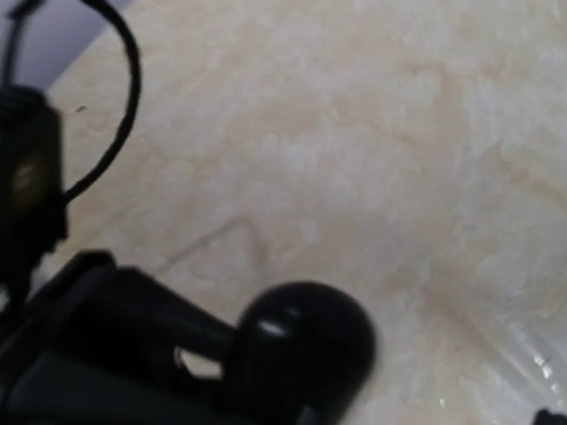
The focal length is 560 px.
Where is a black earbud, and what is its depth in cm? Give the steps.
Pixel: (299, 362)
Edge pixels: (237, 332), (365, 380)
Size in the image = √((365 − 237)² + (380 − 332)²) = 137 px
Physical size ≈ 3.8 cm
Depth = focal length × physical size ÷ size in the image = 560 × 3.8 ÷ 137 = 15.5 cm
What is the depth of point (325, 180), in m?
0.365
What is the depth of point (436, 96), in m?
0.360
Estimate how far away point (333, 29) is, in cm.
43.9
